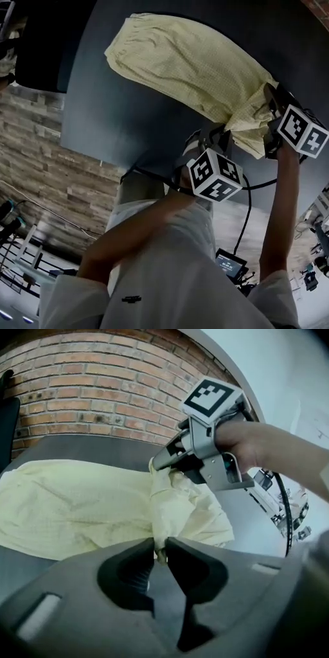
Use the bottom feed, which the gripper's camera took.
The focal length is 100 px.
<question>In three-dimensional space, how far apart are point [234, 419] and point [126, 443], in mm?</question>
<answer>463</answer>
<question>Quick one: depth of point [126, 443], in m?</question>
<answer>0.428</answer>
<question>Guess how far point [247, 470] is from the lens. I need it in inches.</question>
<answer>4.3</answer>
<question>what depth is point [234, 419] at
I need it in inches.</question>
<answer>3.7</answer>
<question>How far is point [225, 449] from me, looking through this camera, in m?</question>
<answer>0.113</answer>
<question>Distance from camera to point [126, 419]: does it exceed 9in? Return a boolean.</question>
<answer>True</answer>
